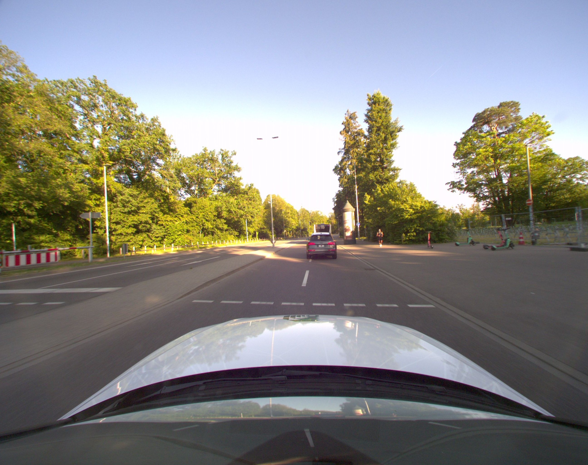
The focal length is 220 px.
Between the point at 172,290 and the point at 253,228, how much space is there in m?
60.2

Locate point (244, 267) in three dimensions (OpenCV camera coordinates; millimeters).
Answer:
(-2574, 1721, 10643)

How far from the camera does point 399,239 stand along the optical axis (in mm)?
21183

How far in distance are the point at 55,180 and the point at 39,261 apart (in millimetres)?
17300

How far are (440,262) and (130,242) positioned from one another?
3374cm

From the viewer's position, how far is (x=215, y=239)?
47227mm

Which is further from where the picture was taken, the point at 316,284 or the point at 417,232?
the point at 417,232

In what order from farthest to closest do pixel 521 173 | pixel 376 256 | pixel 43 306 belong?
pixel 521 173, pixel 376 256, pixel 43 306

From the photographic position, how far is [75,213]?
23.8 meters

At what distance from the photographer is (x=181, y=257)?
18.2 meters

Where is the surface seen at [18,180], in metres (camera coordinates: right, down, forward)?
(-20.80, -3.69, 16.34)

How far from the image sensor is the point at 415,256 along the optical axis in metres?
12.5

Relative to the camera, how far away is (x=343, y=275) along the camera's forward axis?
832 centimetres

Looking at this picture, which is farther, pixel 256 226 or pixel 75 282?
pixel 256 226

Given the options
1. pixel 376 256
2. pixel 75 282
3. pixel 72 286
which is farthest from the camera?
pixel 376 256

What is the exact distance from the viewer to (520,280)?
6086 millimetres

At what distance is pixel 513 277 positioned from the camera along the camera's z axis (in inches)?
251

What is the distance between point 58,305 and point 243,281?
4.47m

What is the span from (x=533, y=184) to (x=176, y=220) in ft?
188

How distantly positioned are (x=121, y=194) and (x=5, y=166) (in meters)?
8.58

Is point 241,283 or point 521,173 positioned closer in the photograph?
point 241,283

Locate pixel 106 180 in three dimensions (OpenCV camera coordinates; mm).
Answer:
(-21535, -5604, 24748)

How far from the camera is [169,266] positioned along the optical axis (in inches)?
493
